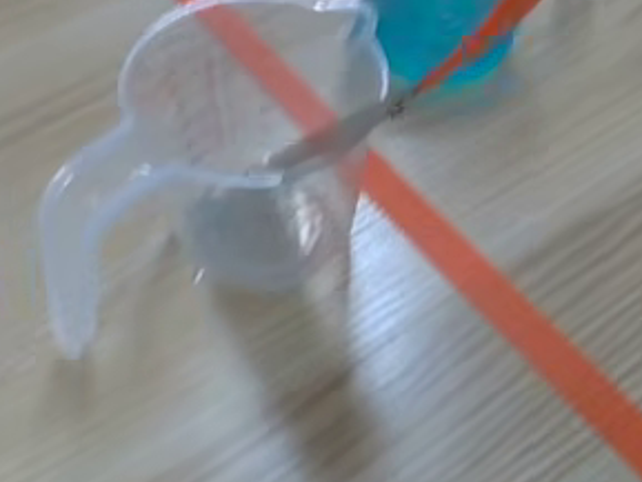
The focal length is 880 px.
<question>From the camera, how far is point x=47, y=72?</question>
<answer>42.3cm</answer>
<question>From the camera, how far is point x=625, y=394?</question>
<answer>33.2cm</answer>
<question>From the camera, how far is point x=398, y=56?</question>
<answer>42.0cm</answer>
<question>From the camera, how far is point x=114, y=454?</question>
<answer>30.7cm</answer>
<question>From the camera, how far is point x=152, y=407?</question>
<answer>31.9cm</answer>
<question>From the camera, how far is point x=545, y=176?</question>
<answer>39.6cm</answer>
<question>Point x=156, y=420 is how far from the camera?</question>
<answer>31.5cm</answer>
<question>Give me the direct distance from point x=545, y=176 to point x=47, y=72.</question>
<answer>24.2cm</answer>
